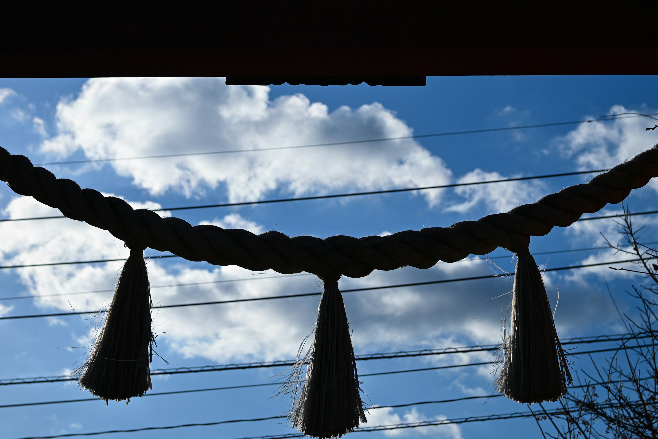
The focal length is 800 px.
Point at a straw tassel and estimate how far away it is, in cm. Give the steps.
Location: (326, 375)
Edges: (320, 438), (334, 279)
Apparent size = √((334 - 320)² + (438 - 279)²) = 160 px
Actual size ≈ 46.0 cm
Depth = focal length · actual size / apparent size = 800 · 46.0 / 160 = 230.0 cm
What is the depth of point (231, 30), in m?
2.233
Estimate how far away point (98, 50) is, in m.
2.233
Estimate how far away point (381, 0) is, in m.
2.249
